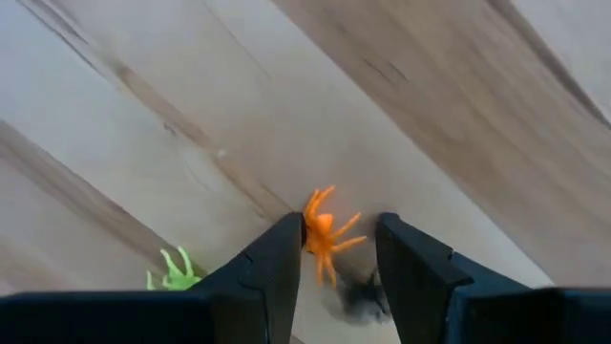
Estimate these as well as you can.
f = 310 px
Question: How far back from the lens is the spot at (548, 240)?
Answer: 10.2 centimeters

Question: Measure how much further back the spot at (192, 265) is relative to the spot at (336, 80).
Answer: 2.4 centimeters

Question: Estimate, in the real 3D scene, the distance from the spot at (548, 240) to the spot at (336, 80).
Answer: 8.7 centimeters

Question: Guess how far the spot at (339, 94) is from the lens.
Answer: 8.9 centimeters

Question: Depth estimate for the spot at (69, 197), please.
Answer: 10.5 centimeters

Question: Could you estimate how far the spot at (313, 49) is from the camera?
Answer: 8.6 centimeters

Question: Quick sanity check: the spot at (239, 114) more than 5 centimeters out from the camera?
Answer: yes

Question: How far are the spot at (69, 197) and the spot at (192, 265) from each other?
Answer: 4.8 centimeters

